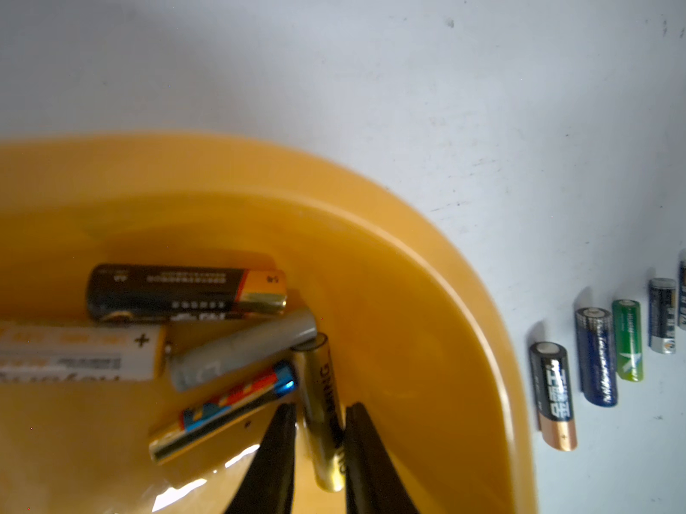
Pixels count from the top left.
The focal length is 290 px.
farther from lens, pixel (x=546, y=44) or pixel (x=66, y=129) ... Pixel (x=546, y=44)
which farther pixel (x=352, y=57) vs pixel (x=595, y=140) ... Pixel (x=595, y=140)
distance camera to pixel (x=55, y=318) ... 0.072 m
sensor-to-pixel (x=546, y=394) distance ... 0.148 m
